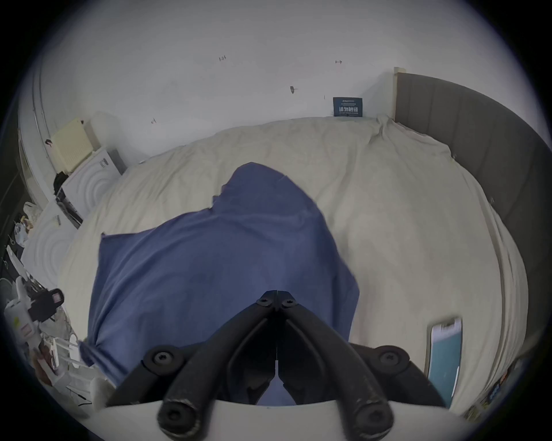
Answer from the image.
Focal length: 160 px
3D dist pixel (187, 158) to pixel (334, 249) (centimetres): 70.8
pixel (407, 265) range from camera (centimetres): 18.6
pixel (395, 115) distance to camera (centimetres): 61.6
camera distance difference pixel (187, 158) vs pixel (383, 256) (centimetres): 42.7
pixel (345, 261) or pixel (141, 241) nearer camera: pixel (345, 261)
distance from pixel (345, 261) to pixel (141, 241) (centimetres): 44.0
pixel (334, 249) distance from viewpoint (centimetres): 21.8
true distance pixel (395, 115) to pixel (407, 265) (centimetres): 90.2
